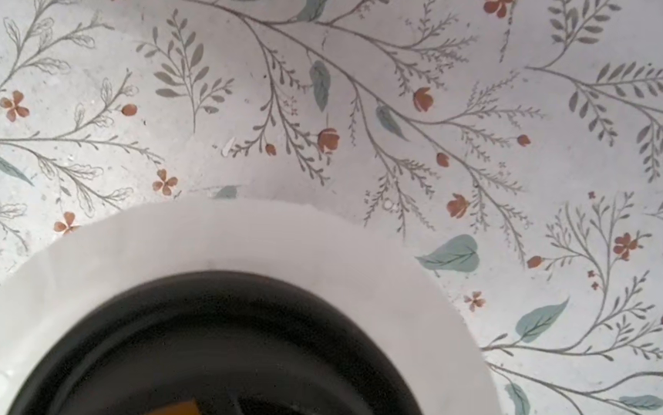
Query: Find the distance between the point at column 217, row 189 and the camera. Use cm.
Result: 27.5
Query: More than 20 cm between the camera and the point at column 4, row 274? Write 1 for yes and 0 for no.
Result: 1
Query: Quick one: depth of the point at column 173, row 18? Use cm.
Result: 27.0
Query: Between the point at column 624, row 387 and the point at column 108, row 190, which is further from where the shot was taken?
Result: point at column 624, row 387
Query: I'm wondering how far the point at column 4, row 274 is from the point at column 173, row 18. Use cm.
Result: 15.5
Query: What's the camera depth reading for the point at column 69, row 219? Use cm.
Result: 25.6
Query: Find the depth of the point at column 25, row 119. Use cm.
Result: 25.0
